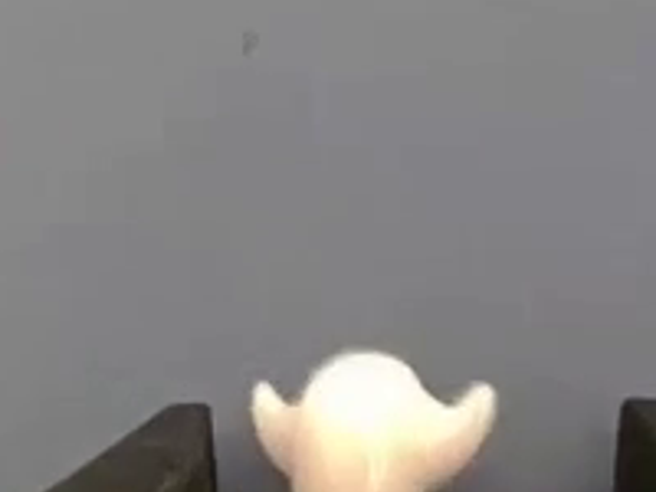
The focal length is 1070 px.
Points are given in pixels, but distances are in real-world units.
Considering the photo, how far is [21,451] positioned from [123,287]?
0.02m

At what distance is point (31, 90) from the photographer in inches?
5.19

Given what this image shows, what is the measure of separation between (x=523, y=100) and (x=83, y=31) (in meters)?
0.06

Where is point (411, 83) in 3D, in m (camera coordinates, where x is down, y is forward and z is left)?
(-0.019, 0.130, -0.010)

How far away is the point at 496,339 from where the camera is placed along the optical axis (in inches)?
4.54

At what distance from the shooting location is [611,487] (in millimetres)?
108

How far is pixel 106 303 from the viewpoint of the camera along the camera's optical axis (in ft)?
0.39

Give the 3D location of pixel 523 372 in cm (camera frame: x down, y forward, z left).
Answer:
(1.4, 11.4, -2.1)

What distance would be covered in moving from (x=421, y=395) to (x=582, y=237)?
2.7 cm

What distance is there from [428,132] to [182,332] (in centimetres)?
3.7

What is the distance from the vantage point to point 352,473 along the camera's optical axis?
104 mm

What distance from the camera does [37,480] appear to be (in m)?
0.11

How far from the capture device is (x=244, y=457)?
0.11 metres

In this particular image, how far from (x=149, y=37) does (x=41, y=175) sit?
0.075 ft

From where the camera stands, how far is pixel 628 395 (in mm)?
112

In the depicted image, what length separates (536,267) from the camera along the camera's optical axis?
11.9cm

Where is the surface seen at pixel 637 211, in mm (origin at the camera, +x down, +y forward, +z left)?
(-4, 122, -35)

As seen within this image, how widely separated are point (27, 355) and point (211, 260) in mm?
23
